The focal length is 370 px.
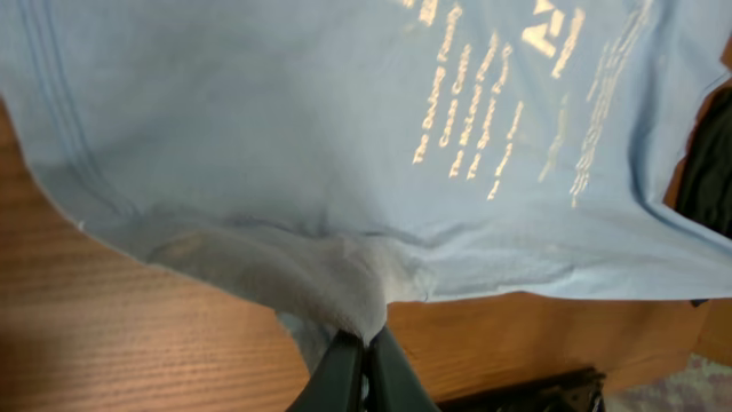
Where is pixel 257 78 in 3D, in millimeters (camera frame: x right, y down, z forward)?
(-61, -71, 205)

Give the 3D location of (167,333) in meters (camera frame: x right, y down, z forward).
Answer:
(-0.117, 0.074, 0.216)

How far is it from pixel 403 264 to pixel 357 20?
0.175 m

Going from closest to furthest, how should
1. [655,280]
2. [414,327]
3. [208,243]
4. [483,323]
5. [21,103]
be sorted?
1. [21,103]
2. [208,243]
3. [414,327]
4. [483,323]
5. [655,280]

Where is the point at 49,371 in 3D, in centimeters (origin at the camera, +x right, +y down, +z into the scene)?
(-16.5, 8.5, 19.1)

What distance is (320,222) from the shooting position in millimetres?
247

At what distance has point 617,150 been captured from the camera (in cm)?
39.9

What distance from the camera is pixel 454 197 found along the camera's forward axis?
29.9cm

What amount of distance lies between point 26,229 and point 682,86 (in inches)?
23.82

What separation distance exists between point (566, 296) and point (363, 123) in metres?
0.328

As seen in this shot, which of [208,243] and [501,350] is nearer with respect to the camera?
[208,243]

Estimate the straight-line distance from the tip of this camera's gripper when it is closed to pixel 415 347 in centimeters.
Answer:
25.0

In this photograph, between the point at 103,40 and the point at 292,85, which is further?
the point at 292,85

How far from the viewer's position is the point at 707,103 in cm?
48.8

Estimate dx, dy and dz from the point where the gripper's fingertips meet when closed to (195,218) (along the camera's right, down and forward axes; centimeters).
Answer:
(-9.5, -2.8, 11.2)

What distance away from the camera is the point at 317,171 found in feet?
0.778

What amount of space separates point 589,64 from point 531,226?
157mm

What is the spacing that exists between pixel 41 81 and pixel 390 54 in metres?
0.180

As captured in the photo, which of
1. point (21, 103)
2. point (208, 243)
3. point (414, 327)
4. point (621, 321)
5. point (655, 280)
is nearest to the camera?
point (21, 103)

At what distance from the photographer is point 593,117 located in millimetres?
363

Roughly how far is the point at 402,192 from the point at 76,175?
19.1cm

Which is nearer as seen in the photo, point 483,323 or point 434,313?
point 434,313

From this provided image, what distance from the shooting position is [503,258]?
347 millimetres

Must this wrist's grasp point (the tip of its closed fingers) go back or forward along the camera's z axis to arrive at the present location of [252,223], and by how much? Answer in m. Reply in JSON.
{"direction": "forward", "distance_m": 0.129}

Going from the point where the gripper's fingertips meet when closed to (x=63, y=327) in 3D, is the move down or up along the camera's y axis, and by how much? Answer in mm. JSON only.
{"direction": "down", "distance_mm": 28}

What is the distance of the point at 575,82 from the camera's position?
1.103 ft

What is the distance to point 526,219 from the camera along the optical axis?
351 millimetres
